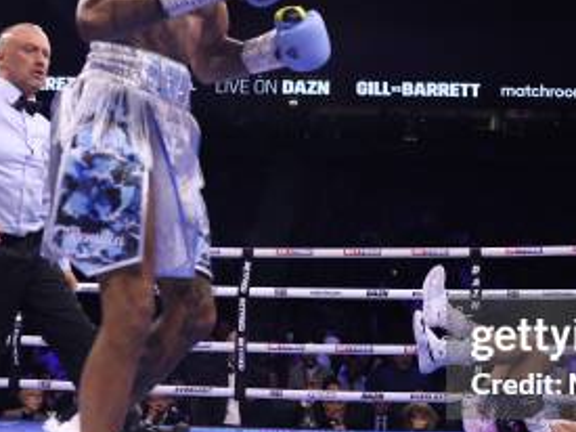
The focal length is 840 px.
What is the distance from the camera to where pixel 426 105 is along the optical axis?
11.3 meters

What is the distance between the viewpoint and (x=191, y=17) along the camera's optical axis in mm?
1893

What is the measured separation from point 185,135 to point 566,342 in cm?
599

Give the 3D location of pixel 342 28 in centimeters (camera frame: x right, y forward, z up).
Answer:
(73, 1114, 250)

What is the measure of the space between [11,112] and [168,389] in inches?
98.8

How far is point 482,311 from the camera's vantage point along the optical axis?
230 inches

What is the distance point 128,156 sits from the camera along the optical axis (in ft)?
5.38

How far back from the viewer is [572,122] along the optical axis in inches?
449

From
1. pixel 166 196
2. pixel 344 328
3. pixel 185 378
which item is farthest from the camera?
pixel 344 328

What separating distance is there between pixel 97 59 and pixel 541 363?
210 cm

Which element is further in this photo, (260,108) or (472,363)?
(260,108)

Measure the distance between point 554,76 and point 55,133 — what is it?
10.6 meters

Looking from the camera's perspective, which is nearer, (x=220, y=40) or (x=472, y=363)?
(x=220, y=40)

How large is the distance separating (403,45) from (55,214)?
33.0 ft

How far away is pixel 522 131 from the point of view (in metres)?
11.5

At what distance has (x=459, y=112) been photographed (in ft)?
37.5

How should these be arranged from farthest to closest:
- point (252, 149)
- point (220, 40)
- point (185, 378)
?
point (252, 149)
point (185, 378)
point (220, 40)

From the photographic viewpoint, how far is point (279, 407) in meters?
6.85

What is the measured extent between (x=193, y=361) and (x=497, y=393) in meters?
3.93

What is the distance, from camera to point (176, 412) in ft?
20.4

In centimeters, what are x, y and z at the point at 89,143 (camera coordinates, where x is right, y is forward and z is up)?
(-38, 164, 14)

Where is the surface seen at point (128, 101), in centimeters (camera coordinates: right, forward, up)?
(-31, 168, 23)

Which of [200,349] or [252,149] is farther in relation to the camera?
[252,149]
